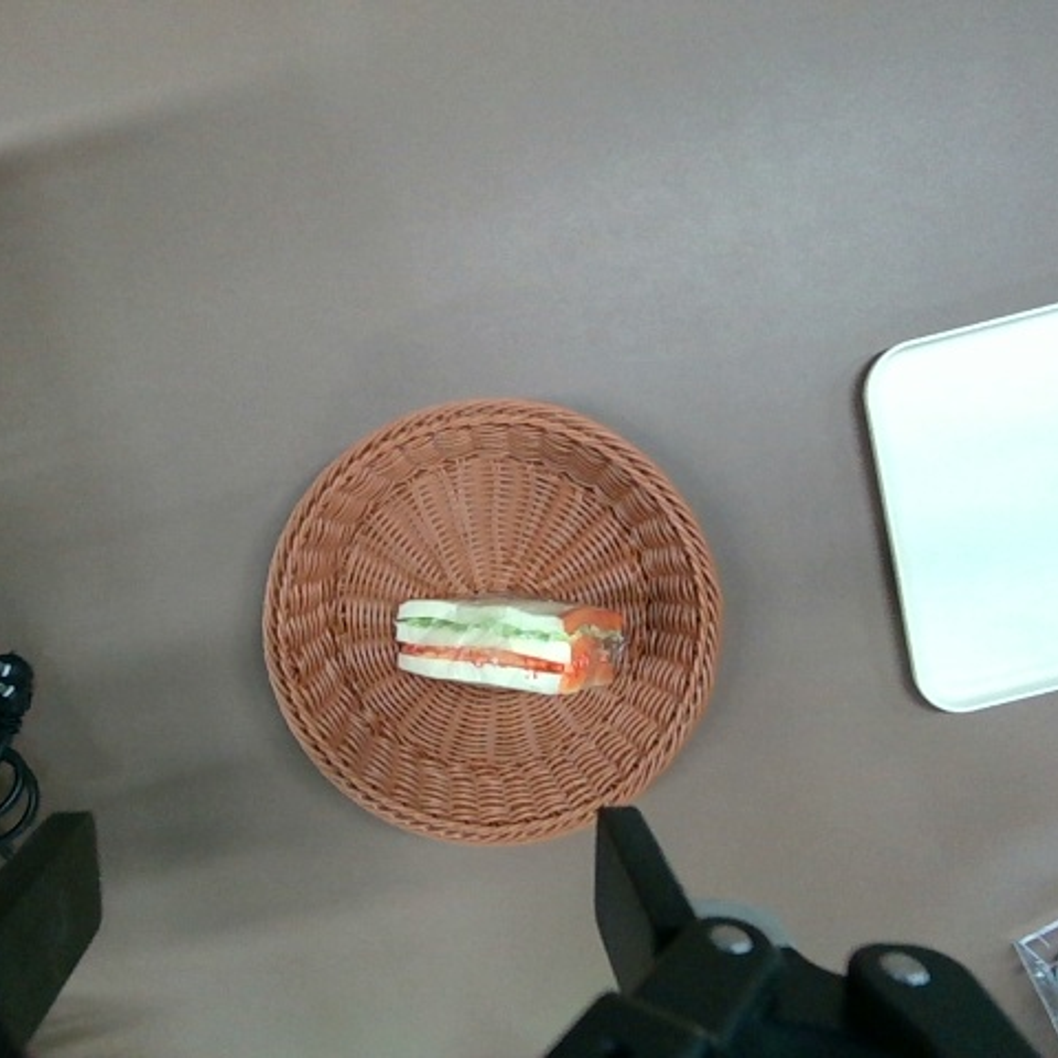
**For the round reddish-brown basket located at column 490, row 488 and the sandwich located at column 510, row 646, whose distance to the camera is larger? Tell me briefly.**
Looks like the round reddish-brown basket.

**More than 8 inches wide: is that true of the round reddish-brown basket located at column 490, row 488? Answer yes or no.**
Yes.

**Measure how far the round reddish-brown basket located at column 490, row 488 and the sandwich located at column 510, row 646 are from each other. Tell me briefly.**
About 5.1 inches, straight-line.

